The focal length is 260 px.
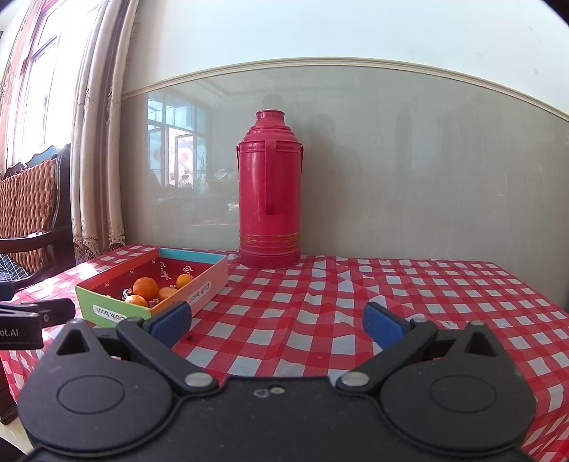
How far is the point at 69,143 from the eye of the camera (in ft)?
2.438

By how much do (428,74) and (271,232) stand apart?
0.635 meters

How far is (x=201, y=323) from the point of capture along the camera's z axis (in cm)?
36.3

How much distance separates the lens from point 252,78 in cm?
66.2

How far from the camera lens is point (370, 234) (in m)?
0.686

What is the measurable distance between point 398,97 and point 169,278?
2.397 feet

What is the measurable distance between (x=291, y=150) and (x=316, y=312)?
348mm

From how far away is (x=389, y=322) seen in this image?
10.2 centimetres

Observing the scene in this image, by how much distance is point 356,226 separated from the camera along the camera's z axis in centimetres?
69.1

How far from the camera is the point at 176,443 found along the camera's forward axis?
3.5cm

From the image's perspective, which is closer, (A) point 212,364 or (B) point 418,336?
(B) point 418,336

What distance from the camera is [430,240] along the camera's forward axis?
25.64 inches

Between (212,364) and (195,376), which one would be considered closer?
(195,376)

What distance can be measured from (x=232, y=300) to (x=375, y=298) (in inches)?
9.74

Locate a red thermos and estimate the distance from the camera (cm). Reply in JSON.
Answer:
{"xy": [269, 192], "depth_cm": 54.3}

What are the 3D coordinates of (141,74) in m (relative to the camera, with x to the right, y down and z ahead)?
(-0.500, -0.613, 0.734)

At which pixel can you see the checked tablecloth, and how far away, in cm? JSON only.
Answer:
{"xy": [320, 306], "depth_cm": 41.7}

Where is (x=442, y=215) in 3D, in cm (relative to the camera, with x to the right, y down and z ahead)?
(45.4, -7.2, 63.1)

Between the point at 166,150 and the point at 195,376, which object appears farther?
the point at 166,150
